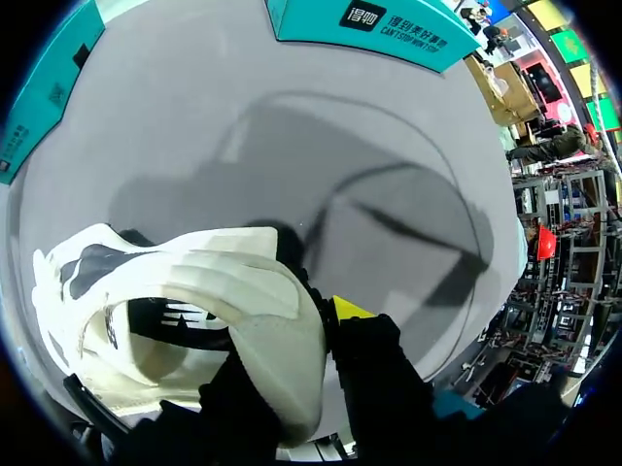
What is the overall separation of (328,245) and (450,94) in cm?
42.7

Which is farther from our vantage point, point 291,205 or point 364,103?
point 364,103

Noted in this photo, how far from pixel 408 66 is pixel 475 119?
0.747 ft

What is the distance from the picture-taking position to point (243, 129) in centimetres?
19.3

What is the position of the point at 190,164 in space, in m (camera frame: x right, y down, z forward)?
(-0.126, -0.059, 0.175)

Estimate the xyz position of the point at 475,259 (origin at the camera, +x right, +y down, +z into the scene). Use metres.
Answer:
(0.304, 0.069, 0.300)

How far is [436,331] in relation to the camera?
10.37 inches

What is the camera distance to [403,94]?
10.37 inches

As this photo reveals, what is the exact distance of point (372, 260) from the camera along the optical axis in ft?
0.751

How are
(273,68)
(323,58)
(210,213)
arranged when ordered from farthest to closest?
(323,58) > (273,68) > (210,213)

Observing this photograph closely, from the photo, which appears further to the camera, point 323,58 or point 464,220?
point 464,220

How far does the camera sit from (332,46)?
231 mm

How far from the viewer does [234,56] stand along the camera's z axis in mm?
189

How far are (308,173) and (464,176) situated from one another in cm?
29.2

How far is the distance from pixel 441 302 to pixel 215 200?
0.343 m

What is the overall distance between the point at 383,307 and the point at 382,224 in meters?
0.103

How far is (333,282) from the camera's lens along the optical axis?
0.214 meters

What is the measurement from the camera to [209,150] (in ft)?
0.596

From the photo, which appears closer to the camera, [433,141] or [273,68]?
[273,68]

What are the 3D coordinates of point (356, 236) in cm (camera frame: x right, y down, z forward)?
(4.5, 1.4, 22.4)

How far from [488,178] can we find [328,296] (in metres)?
0.435

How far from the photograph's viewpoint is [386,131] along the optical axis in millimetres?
245

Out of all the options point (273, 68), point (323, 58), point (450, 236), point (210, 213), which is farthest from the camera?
point (450, 236)
